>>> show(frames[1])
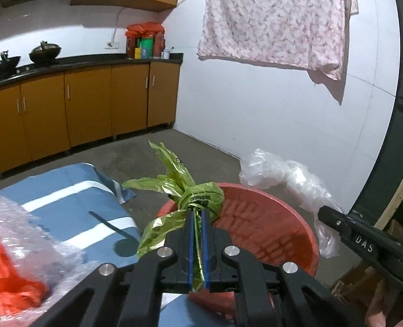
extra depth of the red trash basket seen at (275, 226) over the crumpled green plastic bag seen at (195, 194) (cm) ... 22.9
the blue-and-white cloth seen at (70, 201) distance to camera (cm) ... 27.6
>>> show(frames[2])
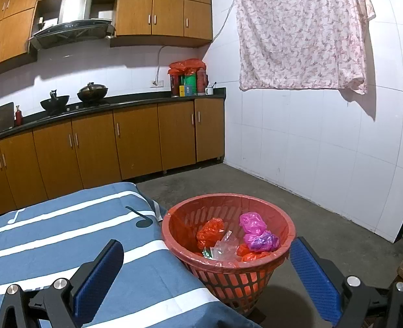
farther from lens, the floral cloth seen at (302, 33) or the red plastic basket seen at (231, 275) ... floral cloth
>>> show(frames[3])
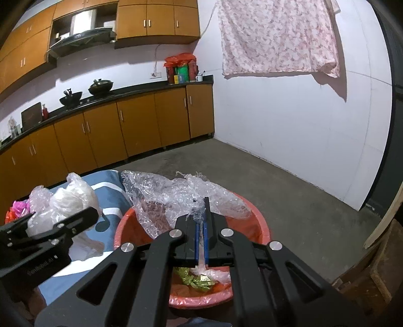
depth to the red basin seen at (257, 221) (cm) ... 25.9
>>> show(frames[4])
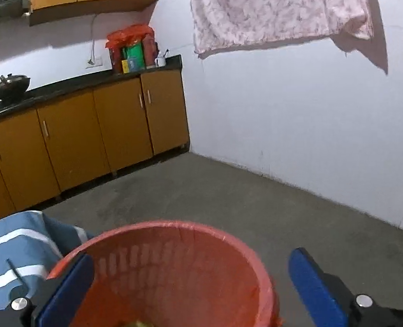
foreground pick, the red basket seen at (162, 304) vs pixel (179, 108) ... red basket seen at (162, 304)
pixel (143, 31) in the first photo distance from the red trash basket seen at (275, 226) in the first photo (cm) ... 210.5
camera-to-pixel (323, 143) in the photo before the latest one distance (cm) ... 86.8
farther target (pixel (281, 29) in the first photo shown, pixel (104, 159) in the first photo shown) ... pixel (104, 159) in the first photo shown
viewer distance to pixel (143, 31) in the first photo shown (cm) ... 156.7
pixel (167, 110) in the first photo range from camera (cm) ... 192.0
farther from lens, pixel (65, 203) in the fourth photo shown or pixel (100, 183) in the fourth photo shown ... pixel (100, 183) in the fourth photo shown
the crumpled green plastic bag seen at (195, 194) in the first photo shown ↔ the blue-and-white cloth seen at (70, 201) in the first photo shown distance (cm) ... 27.6
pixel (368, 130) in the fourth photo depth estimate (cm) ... 91.2
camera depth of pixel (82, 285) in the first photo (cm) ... 5.0
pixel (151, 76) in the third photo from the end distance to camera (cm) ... 215.7
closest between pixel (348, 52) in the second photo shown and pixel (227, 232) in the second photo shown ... pixel (227, 232) in the second photo shown
